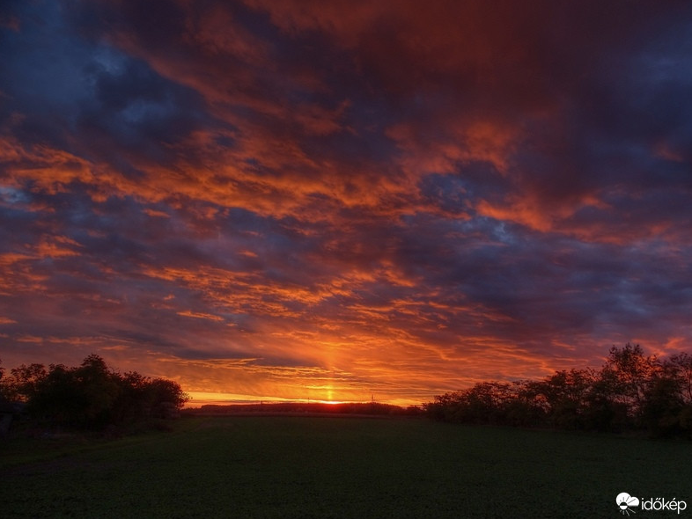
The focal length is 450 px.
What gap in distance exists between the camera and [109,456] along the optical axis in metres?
34.7

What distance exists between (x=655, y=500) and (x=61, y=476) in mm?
31183

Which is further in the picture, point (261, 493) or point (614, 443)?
point (614, 443)

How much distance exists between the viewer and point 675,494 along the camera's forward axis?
21874mm

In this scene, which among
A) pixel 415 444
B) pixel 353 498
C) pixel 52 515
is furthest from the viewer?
pixel 415 444

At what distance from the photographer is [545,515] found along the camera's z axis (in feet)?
60.1

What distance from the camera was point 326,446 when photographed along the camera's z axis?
4471 centimetres

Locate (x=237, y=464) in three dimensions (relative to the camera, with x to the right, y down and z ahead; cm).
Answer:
(-761, 1439, 3161)

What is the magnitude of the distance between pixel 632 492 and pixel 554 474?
20.4 feet

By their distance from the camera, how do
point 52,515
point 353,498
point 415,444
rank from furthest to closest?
point 415,444, point 353,498, point 52,515

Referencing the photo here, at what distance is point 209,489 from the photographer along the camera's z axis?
23.2 meters

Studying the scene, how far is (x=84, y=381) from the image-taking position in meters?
50.1

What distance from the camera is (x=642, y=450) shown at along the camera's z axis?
4330 centimetres

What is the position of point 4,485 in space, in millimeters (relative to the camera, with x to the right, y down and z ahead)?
(-17707, 11726, 23394)

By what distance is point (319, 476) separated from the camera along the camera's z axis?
27.1 m

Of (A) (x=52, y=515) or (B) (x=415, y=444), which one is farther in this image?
(B) (x=415, y=444)

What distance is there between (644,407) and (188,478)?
59354 millimetres

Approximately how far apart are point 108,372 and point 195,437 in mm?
13699

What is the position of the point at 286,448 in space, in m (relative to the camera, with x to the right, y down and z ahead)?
(-5.59, 17.76, 42.47)

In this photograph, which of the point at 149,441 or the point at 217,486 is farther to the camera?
the point at 149,441

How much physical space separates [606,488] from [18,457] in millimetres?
37646

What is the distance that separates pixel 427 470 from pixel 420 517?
503 inches

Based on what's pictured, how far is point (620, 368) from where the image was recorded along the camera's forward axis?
71.0 meters
